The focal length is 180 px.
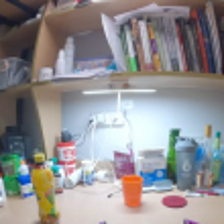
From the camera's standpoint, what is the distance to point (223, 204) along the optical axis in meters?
0.47

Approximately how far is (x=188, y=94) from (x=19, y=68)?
93.7 cm

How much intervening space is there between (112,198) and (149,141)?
462 mm

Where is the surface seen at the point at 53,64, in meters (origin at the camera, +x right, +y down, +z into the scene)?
(-0.313, -0.265, 0.890)

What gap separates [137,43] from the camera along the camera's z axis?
660 mm

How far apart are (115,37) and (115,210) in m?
0.66

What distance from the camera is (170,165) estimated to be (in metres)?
0.76

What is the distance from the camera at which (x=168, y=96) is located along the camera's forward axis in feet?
3.20

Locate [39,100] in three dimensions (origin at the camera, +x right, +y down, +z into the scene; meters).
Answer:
(-0.343, -0.068, 0.795)

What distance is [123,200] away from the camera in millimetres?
595

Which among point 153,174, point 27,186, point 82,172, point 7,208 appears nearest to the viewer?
point 7,208

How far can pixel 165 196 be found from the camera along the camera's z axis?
1.974 ft

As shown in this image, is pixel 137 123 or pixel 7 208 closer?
pixel 7 208

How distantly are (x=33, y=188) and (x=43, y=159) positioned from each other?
92mm

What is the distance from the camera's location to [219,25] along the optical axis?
627mm

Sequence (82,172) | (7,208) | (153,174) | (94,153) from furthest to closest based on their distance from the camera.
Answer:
1. (94,153)
2. (82,172)
3. (153,174)
4. (7,208)

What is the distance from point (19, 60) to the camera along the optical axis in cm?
81.1

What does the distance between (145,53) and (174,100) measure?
0.42 meters

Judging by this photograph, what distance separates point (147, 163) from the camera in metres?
0.72

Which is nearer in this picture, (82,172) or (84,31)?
(82,172)

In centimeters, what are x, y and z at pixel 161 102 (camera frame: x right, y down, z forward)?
(27.7, -5.8, 98.3)

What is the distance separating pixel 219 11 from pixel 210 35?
0.17 m

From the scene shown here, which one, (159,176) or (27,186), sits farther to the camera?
(159,176)
